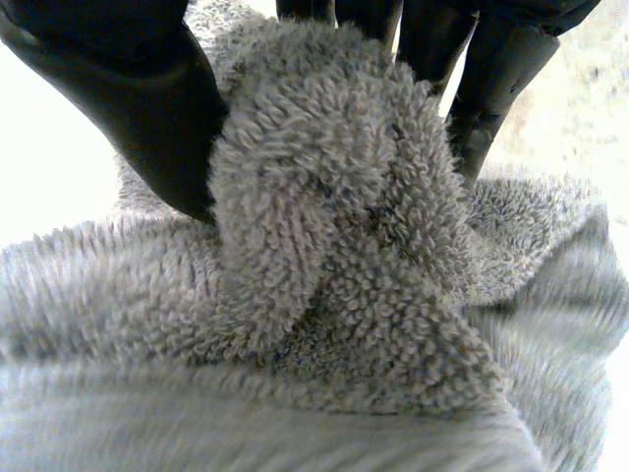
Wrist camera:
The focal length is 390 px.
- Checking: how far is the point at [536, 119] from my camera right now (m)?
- It's about 0.471 m away.
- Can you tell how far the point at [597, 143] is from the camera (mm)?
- Approximately 441 mm.
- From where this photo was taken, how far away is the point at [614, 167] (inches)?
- Close to 17.2 in.
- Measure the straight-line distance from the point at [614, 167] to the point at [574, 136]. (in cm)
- Approximately 5.6 cm.
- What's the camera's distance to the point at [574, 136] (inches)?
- Close to 17.8 in.
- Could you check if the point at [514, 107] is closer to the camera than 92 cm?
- Yes.
